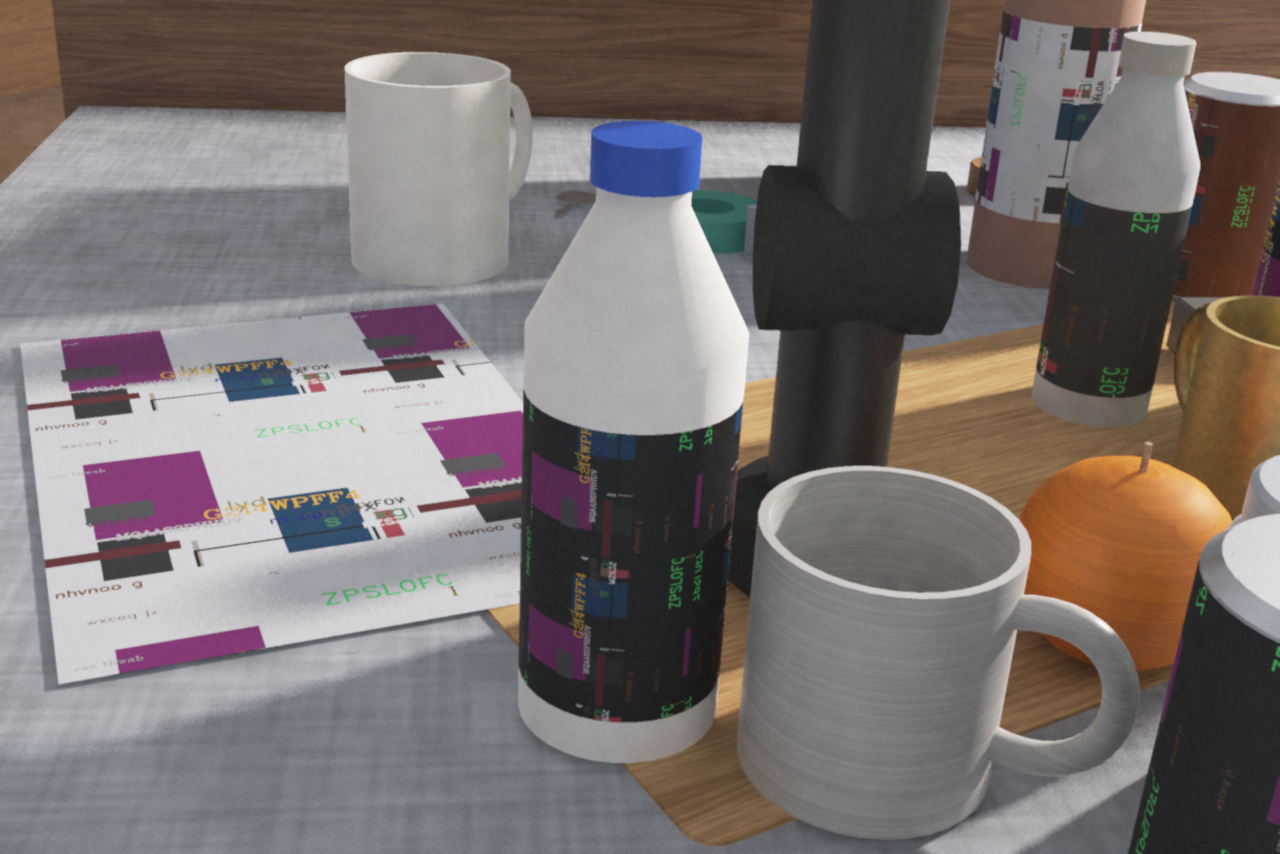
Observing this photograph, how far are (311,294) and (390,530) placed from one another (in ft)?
0.884

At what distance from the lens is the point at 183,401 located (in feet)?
2.187

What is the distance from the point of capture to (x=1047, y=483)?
1.662 ft

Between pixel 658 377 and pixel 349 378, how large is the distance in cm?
33.4

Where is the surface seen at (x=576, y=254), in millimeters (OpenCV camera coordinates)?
(-17, -47, 406)

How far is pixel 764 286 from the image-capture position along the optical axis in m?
0.498

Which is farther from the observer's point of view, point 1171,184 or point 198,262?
point 198,262

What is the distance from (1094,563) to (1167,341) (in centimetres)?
35.0

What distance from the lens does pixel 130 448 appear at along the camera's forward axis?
62.2cm

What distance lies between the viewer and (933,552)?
0.462m

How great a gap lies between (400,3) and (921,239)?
0.764 m

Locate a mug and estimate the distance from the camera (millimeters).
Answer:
(896,667), 400 millimeters

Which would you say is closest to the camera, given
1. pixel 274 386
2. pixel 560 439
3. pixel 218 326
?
pixel 560 439

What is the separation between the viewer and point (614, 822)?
1.403 ft

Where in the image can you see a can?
[1230,181]

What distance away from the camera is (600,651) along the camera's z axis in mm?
433

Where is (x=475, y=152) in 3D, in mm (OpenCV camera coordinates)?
(-89, -148, 801)

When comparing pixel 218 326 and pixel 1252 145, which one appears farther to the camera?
pixel 1252 145

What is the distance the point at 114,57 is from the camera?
1135mm
